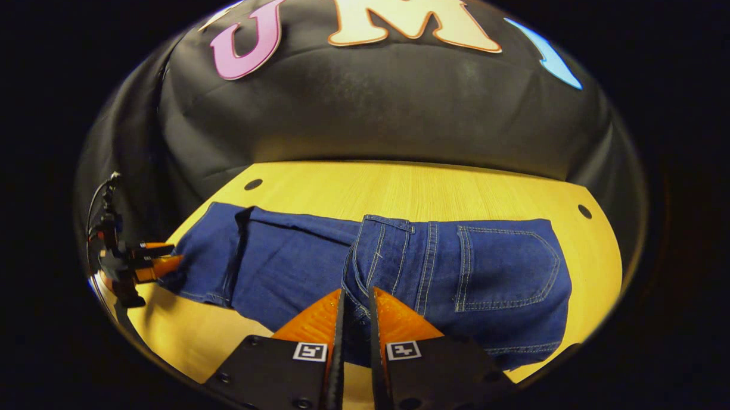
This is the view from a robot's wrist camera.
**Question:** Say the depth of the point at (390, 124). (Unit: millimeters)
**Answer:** About 375 mm

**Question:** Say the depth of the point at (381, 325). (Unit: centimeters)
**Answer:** About 8.6 cm

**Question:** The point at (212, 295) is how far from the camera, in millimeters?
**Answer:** About 154 mm

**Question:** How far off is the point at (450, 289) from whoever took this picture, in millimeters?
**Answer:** About 147 mm

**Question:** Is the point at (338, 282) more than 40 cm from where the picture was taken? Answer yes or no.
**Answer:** No

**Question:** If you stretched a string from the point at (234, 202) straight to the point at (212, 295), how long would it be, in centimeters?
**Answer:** About 29.7 cm

